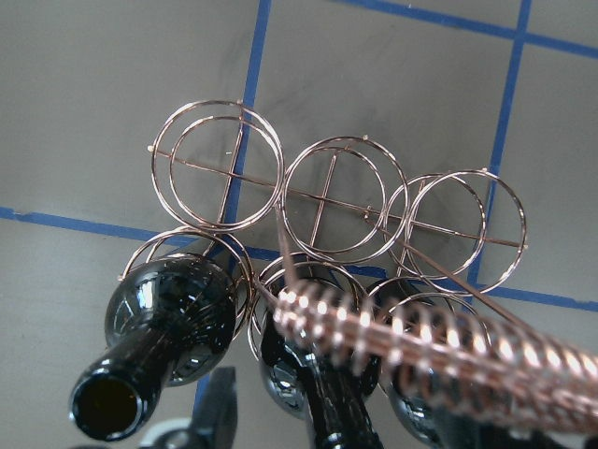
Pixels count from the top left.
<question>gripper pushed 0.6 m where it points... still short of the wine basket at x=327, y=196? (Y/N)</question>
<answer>N</answer>
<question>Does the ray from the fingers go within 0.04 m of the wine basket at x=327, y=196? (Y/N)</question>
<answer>N</answer>
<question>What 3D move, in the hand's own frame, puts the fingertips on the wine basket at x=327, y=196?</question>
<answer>0.011 m to the right / 0.062 m up / 0.244 m forward</answer>
